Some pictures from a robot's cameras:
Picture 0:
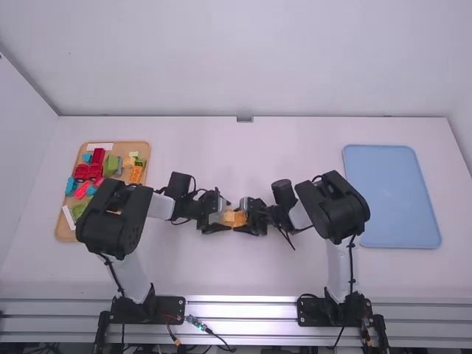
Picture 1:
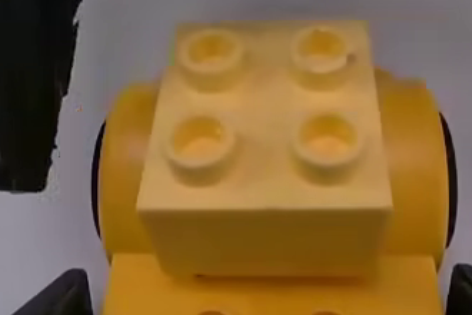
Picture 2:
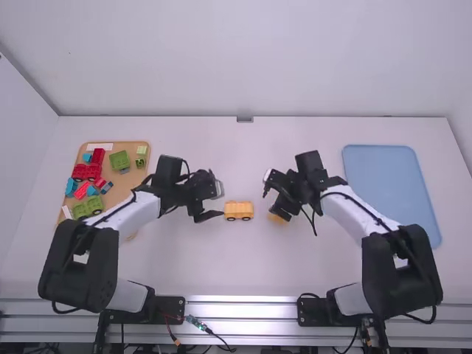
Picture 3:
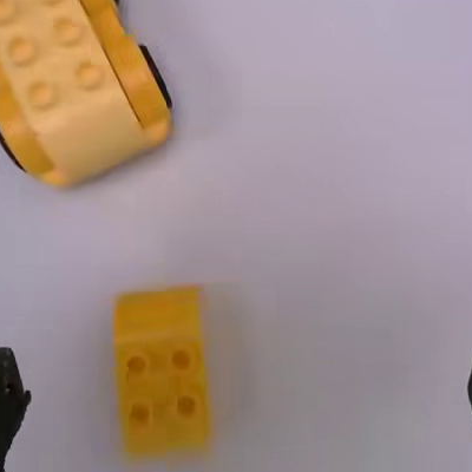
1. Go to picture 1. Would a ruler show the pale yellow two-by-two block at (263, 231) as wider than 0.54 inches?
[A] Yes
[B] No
A
